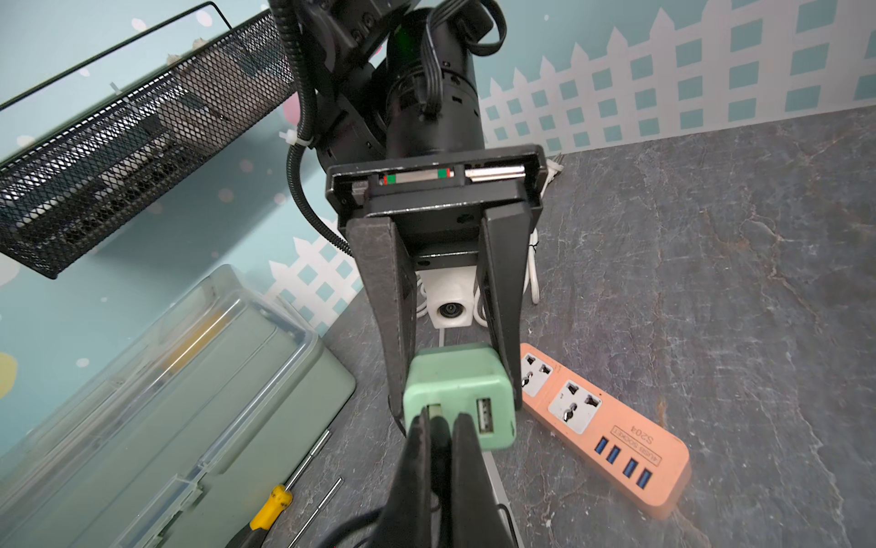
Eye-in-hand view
The camera's distance to the green charger block at (x=459, y=403) comes out to 11 cm.
